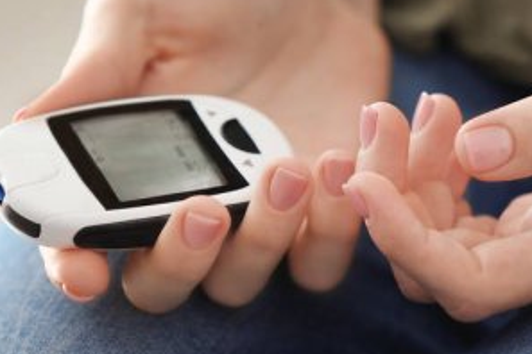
From the white plastic casing at (72, 195) to the glucometer at (124, 168) it is 3 cm.
The overall length of the black screen bezel works out to 6 cm.
The z-distance from the camera to the black screen bezel is 55 cm.
The white plastic casing lies at roughly 53 cm from the camera.
